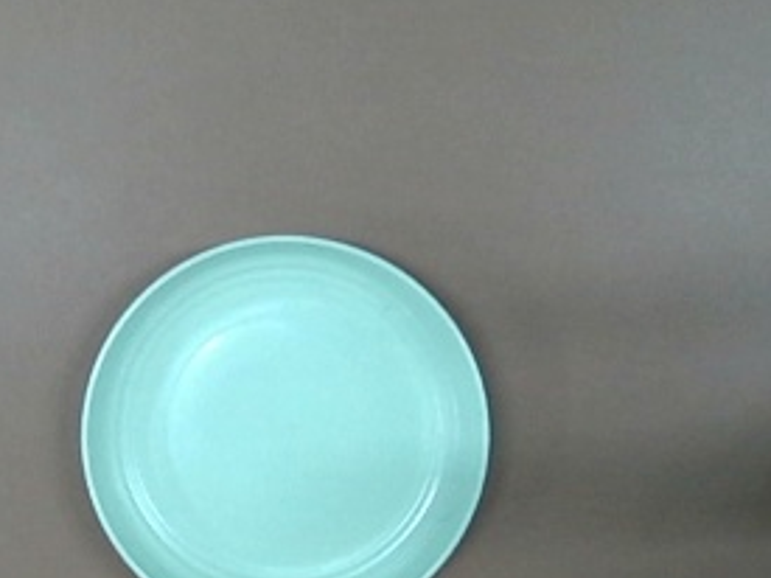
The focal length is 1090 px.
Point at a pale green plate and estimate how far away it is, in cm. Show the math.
Pixel: (287, 416)
Edge pixels: (82, 436), (486, 436)
Span in pixels = 486 - 82 = 404 px
Real span ≈ 19.7 cm
Distance = focal length × real span / span in pixels = 1090 × 19.7 / 404 = 53.2 cm
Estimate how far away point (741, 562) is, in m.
0.559
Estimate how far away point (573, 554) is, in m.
0.560
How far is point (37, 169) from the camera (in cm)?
54.0
